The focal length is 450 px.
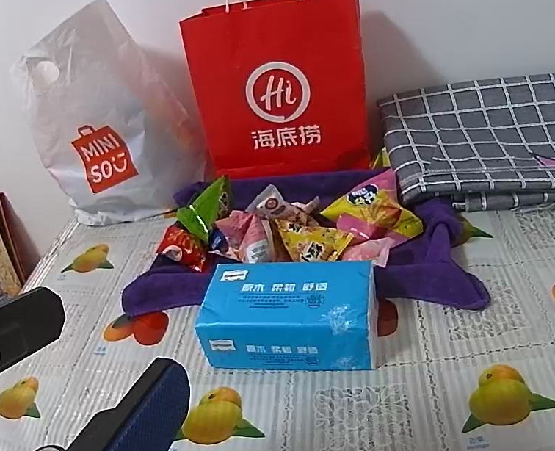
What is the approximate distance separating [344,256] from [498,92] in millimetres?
380

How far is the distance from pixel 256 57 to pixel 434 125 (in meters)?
0.271

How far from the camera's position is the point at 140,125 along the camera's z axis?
0.591 meters

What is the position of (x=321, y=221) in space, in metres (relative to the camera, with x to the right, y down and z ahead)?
(0.056, -0.005, 0.568)

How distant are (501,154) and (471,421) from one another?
375 mm

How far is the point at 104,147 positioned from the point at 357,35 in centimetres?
38.0

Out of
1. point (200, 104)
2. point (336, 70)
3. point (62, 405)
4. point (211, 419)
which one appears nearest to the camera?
point (211, 419)

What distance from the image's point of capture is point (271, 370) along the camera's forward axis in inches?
15.87

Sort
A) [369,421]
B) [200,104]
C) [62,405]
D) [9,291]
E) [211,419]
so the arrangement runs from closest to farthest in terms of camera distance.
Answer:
[369,421] → [211,419] → [62,405] → [200,104] → [9,291]

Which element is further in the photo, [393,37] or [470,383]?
[393,37]

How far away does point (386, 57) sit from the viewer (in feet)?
2.145

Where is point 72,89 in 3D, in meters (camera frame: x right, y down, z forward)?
(-0.280, -0.175, 0.538)

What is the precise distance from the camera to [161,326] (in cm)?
48.2

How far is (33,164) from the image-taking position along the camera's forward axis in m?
0.842

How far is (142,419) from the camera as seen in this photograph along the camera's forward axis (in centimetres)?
8.9

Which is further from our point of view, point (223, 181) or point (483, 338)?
point (223, 181)

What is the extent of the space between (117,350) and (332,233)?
0.271 meters

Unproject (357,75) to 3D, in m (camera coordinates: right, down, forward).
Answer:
(0.097, -0.192, 0.550)

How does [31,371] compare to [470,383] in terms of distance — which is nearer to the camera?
[470,383]

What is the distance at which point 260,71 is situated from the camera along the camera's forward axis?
0.560 meters

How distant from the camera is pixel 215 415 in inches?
14.67

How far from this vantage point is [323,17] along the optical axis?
513 millimetres

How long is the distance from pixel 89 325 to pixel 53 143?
292mm
